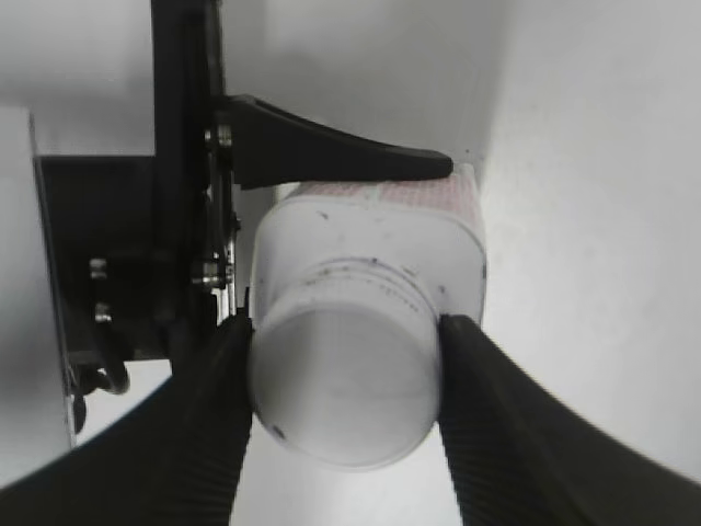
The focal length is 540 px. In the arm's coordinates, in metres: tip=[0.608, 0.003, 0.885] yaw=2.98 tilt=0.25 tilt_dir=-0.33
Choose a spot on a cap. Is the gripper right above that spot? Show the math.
Cap: pixel (344, 384)
Spot straight below the gripper: (347, 355)
Error right in the picture: about 0.004 m
Error up in the picture: about 0.008 m (measured in the arm's xy plane; from this camera angle, the point appears below the landing spot)
Picture right, in the arm's axes = (cos(yaw), sin(yaw)) = (cos(2.98), sin(2.98)) = (-0.987, 0.161)
Picture up, in the arm's axes = (-sin(yaw), cos(yaw)) = (-0.161, -0.987)
Move = error right * picture right + error up * picture up = 0.004 * (-0.987, 0.161) + 0.008 * (-0.161, -0.987) = (-0.005, -0.007) m
Goal = tip + move = (0.608, 0.003) + (-0.005, -0.007) = (0.603, -0.004) m
Distance to move = sqrt((-0.005)^2 + (-0.007)^2) = 0.009 m
Lined up (within 0.02 m)? 0.009 < 0.02, so yes
